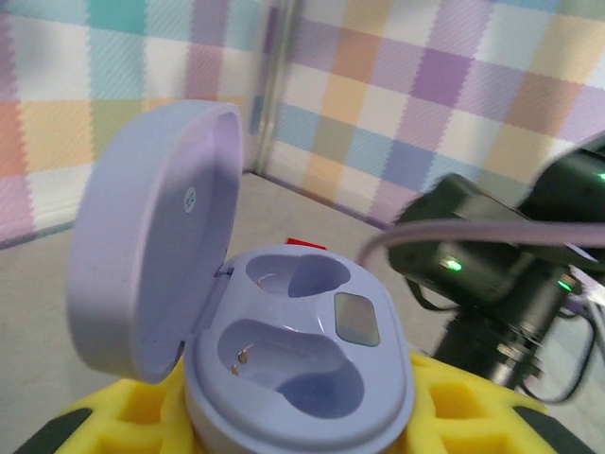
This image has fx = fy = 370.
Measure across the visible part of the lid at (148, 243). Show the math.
Physical size ≈ 4.7 cm
Opposite edges: (115, 374), (186, 100)
Size in pixels = √((186 - 115)² + (374 - 100)²) = 283 px
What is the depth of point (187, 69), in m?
0.618
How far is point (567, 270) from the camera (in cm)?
23.2
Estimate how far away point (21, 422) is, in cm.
27.8
